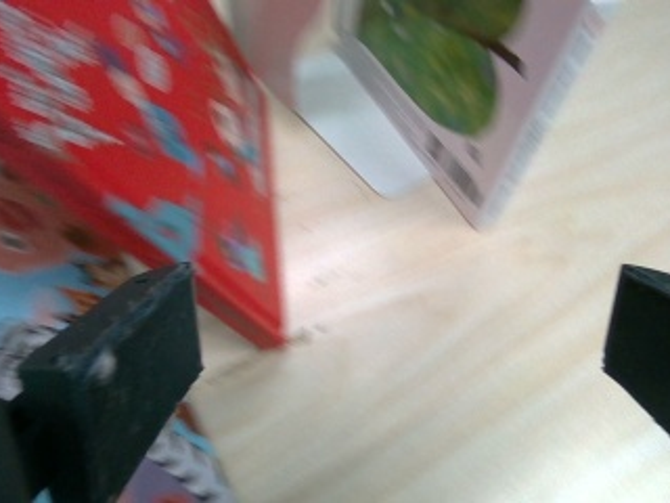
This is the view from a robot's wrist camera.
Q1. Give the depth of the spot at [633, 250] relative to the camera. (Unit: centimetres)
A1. 25.1

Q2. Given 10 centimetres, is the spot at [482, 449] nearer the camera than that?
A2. No.

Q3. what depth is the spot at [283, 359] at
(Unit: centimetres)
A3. 20.2

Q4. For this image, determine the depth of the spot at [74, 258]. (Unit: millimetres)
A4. 193

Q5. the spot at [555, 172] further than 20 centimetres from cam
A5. Yes.

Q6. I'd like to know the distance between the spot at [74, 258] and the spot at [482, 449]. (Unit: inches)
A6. 7.3

